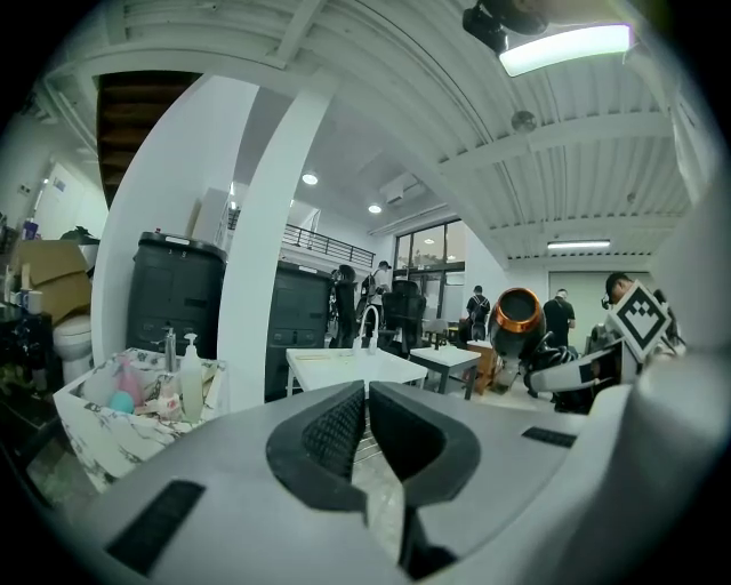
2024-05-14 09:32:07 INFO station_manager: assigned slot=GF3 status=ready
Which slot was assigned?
The assigned slot was GF3.
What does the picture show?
A fisheye view past a gripper's black fingers shows a white-walled workshop with sinks, large dark bins and several people in the background.
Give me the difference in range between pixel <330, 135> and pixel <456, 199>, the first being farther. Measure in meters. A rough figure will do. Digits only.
1.4
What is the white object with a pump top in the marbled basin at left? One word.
Bottle
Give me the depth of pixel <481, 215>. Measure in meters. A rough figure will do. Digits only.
2.6
